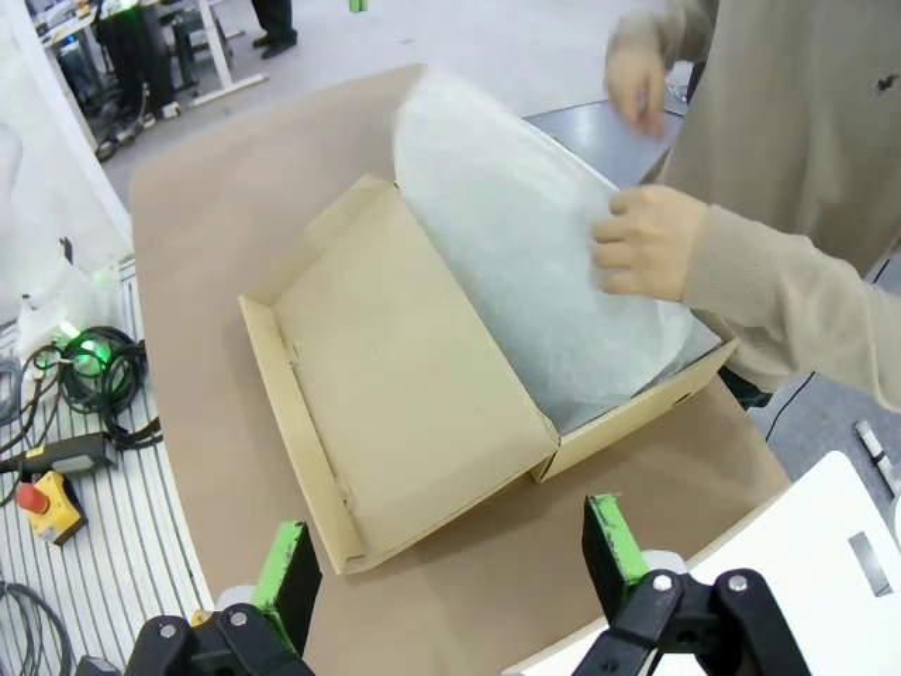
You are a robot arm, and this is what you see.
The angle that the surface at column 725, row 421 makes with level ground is 0 deg.
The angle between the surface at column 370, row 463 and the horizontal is 47 deg.
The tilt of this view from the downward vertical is 32 deg.
